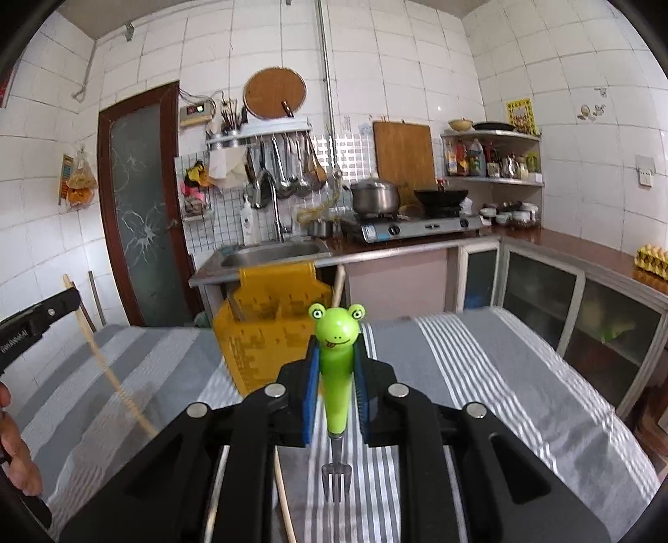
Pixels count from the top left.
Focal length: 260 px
> What's farther from the viewpoint: the surface at (281, 155) or the yellow utensil caddy at (259, 351)?
a: the surface at (281, 155)
b: the yellow utensil caddy at (259, 351)
a
> What's the camera depth reading for the frog-handled fork at (335, 368)?
a: 183 mm
b: 111 mm
b
> how about the surface at (157, 127), is it farther than 3000 mm from the camera
a: Yes
b: No
b
> Give me the range from the camera to the surface at (127, 246).
a: 1277 mm
b: 349 mm
c: 668 mm
a
> Camera distance of the surface at (314, 135)?
a: 5596 mm
b: 2757 mm
c: 1359 mm
c
